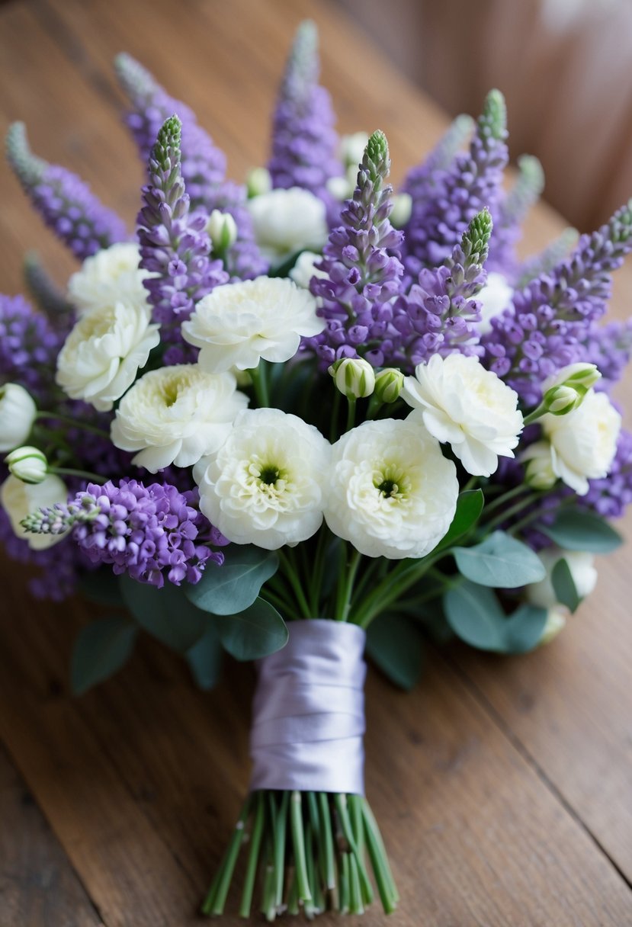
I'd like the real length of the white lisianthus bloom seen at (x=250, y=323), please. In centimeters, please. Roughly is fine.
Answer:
7
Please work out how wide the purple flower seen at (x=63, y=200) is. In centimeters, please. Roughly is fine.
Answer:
3
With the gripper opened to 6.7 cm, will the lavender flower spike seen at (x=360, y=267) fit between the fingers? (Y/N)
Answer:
Y
